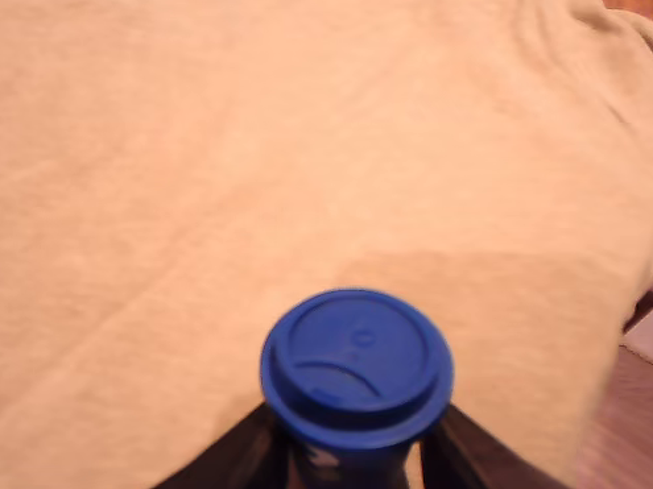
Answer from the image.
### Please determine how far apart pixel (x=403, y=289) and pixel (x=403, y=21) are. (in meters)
0.139m

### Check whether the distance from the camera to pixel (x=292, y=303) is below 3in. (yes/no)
No

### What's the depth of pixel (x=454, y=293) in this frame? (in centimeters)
17.3cm

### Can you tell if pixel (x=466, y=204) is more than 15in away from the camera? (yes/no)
No

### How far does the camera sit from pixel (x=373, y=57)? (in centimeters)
24.0cm

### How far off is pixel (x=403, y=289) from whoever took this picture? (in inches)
6.7in

